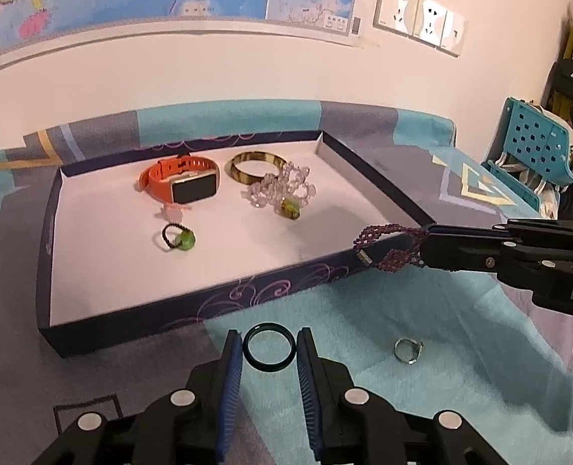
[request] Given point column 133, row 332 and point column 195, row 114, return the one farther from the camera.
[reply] point column 195, row 114
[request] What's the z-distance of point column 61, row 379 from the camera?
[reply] ~12.4 cm
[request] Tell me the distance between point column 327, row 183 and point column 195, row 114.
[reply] ~17.9 cm
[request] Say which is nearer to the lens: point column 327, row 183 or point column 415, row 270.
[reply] point column 415, row 270
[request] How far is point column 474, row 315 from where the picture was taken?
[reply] ~21.4 cm
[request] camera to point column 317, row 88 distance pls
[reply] ~42.7 cm
